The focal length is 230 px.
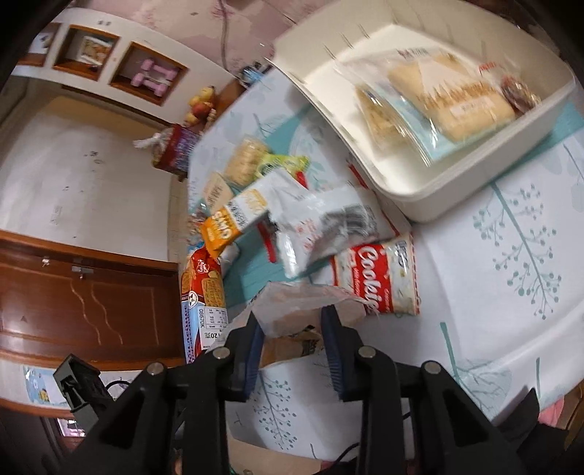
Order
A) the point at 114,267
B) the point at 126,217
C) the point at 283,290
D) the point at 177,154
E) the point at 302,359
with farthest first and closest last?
the point at 126,217, the point at 114,267, the point at 177,154, the point at 302,359, the point at 283,290

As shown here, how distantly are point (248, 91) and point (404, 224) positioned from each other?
0.440 meters

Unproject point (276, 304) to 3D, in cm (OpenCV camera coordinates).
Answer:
(-0.8, 2.6, 10.7)

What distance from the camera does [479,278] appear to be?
0.132 metres

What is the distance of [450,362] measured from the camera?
0.134m

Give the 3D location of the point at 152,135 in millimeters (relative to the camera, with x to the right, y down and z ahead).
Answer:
(-1742, -1441, 2079)

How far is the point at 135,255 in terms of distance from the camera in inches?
62.55

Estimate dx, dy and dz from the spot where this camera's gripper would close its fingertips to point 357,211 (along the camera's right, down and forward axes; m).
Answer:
(0.049, -0.068, 0.038)

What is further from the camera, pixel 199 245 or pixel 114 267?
pixel 114 267

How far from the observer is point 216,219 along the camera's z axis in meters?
0.258

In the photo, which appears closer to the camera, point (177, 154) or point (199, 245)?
point (199, 245)

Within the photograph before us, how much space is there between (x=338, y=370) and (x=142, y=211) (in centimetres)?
228.7

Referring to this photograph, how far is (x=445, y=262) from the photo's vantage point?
0.154 m

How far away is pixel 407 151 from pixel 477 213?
0.296 ft

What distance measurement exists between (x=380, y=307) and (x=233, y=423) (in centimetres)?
30.6

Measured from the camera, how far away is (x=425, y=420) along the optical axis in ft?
0.150

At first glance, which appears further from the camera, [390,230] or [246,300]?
[246,300]

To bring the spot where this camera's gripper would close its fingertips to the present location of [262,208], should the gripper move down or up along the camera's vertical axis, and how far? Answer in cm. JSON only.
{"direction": "up", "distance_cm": 8.3}

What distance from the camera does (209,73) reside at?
0.846 metres

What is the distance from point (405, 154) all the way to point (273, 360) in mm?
208

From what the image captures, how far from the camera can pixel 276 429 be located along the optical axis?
227 mm

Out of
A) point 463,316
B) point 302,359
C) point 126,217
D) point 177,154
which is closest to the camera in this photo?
point 463,316

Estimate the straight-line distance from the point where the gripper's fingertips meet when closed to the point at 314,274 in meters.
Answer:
0.105

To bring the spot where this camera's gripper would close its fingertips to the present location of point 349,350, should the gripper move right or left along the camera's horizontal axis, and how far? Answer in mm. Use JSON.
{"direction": "right", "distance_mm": 21}

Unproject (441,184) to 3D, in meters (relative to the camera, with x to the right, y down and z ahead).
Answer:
(0.076, -0.034, 0.092)

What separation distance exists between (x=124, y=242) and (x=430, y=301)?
2098 mm

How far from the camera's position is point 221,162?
388mm
